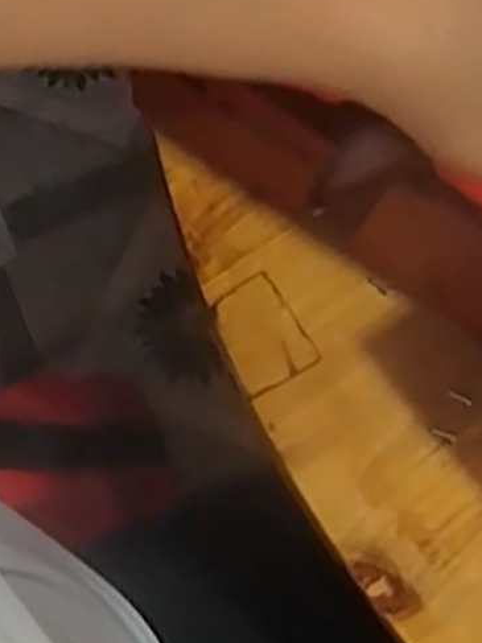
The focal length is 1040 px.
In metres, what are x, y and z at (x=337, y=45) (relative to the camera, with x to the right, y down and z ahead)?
(0.022, -0.063, 0.234)

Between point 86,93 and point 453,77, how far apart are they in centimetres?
101.4

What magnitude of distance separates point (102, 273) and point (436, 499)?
2.759ft

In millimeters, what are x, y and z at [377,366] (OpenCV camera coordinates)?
(52, 16, 411)

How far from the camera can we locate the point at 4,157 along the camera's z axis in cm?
118.8

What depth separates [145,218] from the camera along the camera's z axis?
1.198 meters

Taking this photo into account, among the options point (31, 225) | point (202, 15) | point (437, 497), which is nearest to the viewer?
point (202, 15)

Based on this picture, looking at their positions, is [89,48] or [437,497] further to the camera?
[437,497]

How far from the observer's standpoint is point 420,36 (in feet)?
0.758

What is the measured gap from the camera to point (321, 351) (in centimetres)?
41.1

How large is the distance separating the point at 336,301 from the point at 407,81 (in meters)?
0.182

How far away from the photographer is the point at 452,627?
0.400 metres

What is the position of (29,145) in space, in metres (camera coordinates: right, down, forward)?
(-0.247, -0.206, 1.187)

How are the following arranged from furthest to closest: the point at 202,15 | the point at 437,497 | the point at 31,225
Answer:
the point at 31,225 → the point at 437,497 → the point at 202,15

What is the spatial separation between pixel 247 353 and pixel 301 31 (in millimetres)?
193

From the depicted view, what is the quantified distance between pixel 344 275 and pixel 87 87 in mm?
849

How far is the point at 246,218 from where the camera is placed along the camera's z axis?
41.6 centimetres

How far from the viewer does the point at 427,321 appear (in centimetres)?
41.4

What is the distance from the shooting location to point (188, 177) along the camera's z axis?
41.7cm

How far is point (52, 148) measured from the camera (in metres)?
1.189

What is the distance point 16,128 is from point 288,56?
0.996 meters

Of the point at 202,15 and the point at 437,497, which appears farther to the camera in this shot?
the point at 437,497
